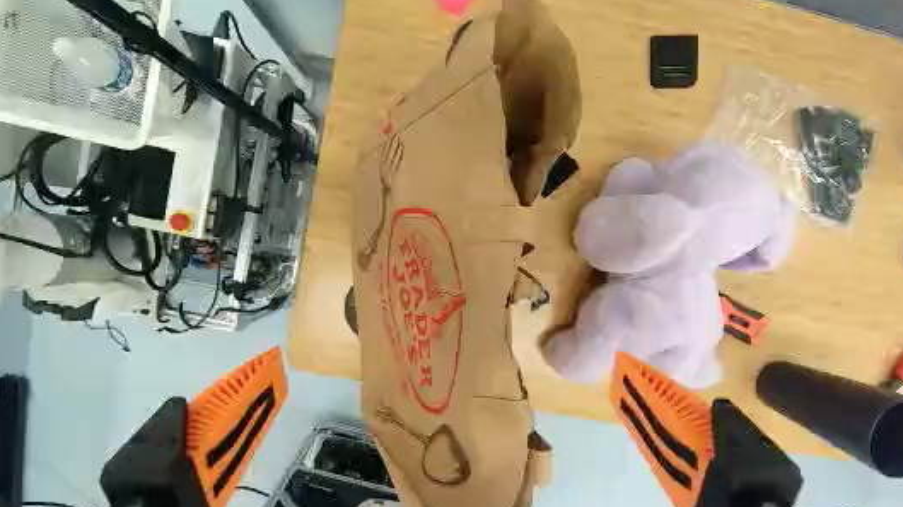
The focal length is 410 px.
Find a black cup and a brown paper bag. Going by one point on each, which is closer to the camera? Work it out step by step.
Black cup: at (888, 431), depth ~ 44.0 cm
Brown paper bag: at (453, 169), depth ~ 27.7 cm
Compare the depths: 27.7 < 44.0
Closer: brown paper bag
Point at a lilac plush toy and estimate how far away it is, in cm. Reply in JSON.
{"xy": [702, 212], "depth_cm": 37.5}
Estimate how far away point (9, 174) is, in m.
0.654
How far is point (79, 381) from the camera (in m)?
1.261
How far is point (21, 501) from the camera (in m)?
1.262
